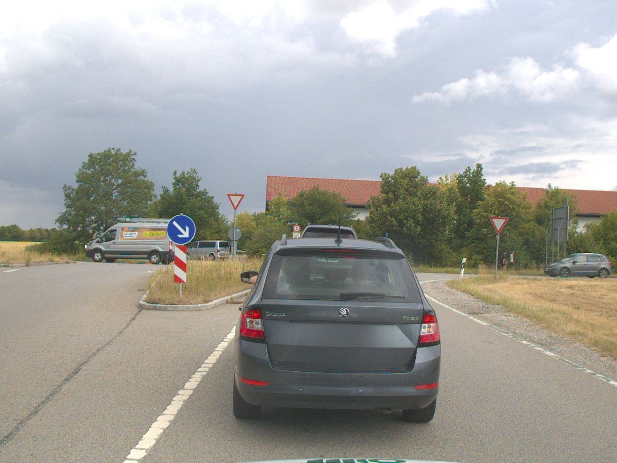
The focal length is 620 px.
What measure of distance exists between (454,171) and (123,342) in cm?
6051

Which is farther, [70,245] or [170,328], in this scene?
[70,245]

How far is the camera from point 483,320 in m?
12.6

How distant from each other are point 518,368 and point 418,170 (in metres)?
46.5

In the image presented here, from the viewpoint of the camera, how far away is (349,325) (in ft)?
14.3

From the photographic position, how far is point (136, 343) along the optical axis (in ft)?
27.9

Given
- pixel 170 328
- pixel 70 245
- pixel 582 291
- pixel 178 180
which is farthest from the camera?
pixel 178 180

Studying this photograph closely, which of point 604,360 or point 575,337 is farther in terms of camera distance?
point 575,337

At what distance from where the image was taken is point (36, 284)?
56.6ft

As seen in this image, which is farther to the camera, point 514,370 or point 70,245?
point 70,245

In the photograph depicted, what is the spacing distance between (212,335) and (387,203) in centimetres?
4448

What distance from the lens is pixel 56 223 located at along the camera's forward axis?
163 ft

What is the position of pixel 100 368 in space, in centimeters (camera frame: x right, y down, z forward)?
(-227, 143, 688)

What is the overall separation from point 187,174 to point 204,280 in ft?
172

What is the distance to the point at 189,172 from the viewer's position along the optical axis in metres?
68.3

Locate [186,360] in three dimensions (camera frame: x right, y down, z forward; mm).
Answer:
(-1435, 1454, 7393)

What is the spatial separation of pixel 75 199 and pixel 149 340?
149 ft

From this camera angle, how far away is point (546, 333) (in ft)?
35.7

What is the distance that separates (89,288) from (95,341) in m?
8.77

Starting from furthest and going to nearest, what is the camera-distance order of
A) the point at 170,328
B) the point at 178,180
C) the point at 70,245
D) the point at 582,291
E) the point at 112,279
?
the point at 178,180
the point at 70,245
the point at 582,291
the point at 112,279
the point at 170,328

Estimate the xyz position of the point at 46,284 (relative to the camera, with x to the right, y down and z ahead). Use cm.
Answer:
(-726, 140, 1743)

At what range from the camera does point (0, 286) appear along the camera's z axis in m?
16.7

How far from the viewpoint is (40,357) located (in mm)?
7492
